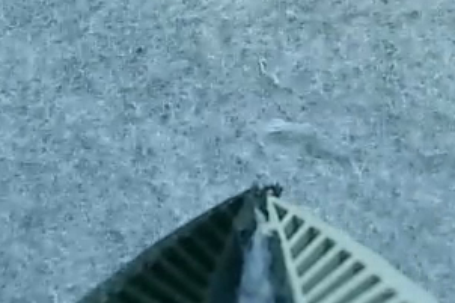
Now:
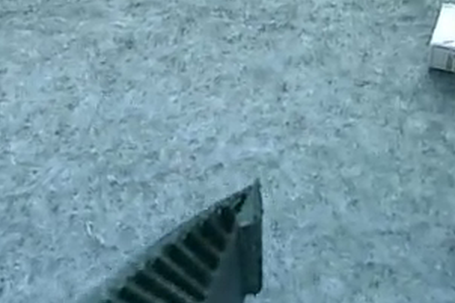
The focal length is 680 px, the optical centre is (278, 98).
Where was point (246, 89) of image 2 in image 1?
out of view
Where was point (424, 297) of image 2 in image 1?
out of view
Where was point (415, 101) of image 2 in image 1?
out of view
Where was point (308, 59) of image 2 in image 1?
out of view
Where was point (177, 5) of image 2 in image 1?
out of view
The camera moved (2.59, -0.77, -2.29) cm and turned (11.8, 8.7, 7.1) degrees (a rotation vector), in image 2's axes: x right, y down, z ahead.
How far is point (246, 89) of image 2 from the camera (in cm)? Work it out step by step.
Same point in image 1: out of view, so can't triangulate
Depth by eye ≈ 22.4 cm
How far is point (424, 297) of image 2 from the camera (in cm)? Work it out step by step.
Same point in image 1: out of view, so can't triangulate
Depth by eye ≈ 18.7 cm
